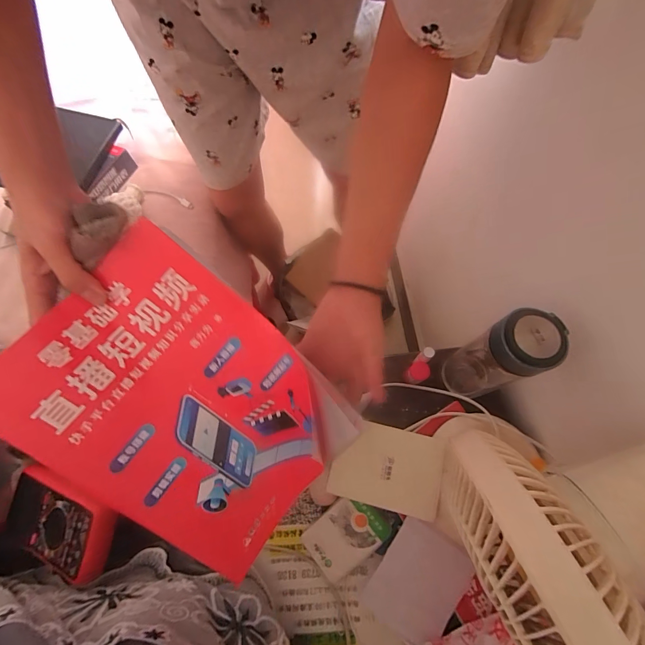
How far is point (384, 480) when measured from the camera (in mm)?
464

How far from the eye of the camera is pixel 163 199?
65.7 cm

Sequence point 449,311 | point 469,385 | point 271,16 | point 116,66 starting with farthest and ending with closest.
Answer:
1. point 116,66
2. point 449,311
3. point 469,385
4. point 271,16

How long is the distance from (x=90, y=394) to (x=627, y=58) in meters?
0.640

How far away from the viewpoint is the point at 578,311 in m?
0.458

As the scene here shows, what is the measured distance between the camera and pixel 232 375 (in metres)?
0.341

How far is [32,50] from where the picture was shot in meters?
0.301

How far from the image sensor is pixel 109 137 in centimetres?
66.3

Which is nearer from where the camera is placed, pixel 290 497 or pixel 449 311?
pixel 290 497

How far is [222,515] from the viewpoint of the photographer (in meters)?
0.333

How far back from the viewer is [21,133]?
291mm

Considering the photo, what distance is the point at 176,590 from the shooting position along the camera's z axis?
14.65 inches

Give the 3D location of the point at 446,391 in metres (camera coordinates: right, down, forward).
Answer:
(0.196, 0.110, 0.552)

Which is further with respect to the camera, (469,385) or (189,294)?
(469,385)

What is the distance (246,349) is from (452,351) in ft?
1.146

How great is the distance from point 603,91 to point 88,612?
0.798 m

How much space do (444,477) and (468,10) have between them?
1.575 ft

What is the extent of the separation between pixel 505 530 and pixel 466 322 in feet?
1.512

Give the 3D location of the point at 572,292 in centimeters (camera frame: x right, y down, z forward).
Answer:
(33.8, -4.1, 46.9)

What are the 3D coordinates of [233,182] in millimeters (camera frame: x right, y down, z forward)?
(-149, -236, 583)

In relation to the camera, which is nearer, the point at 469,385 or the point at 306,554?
the point at 306,554

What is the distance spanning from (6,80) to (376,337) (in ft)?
1.263

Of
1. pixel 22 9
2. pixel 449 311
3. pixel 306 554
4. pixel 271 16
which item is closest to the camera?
pixel 22 9
